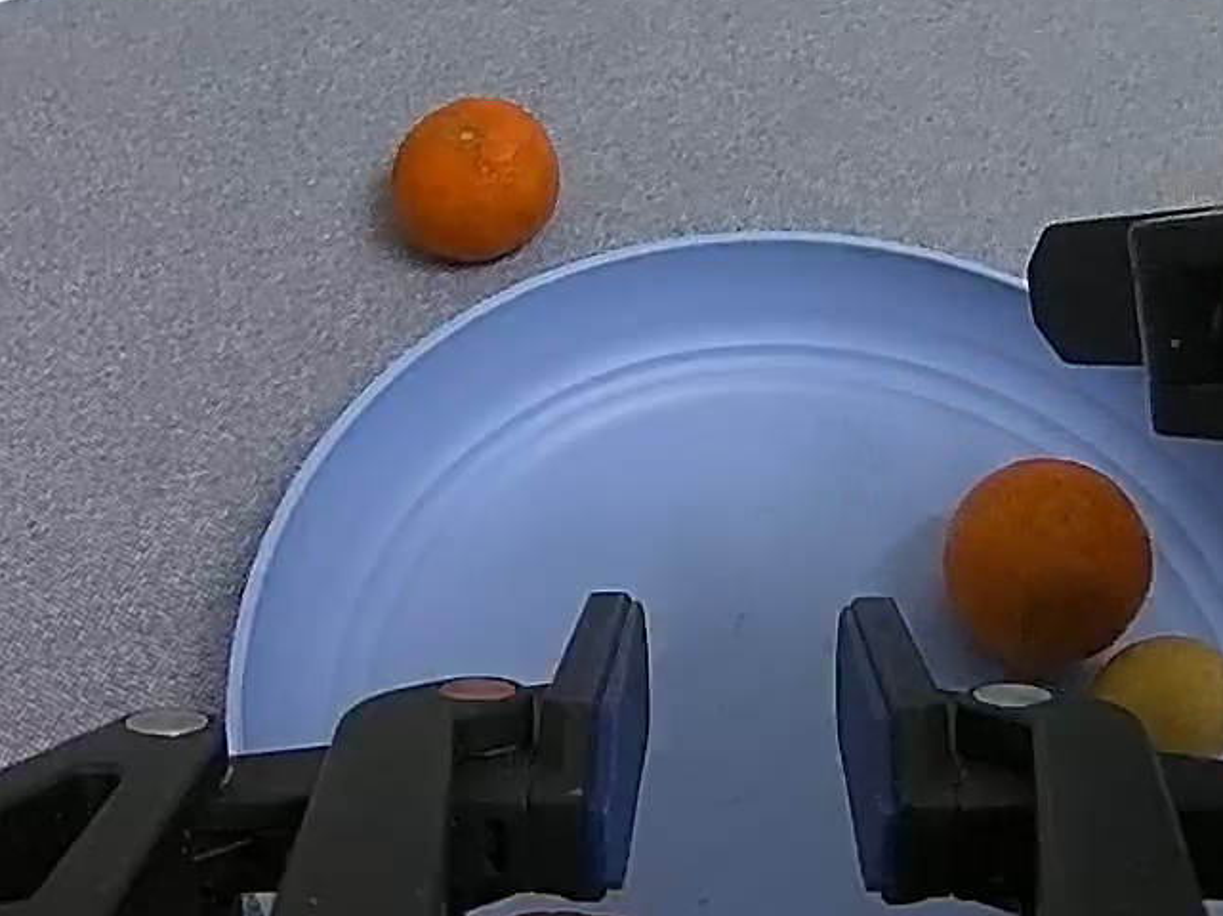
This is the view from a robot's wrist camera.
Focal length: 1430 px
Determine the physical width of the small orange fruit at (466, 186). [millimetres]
37 millimetres
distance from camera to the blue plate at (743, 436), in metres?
0.279 metres
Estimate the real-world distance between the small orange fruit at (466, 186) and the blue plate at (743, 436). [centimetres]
8.2 centimetres
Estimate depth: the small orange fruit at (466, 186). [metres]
0.302 metres
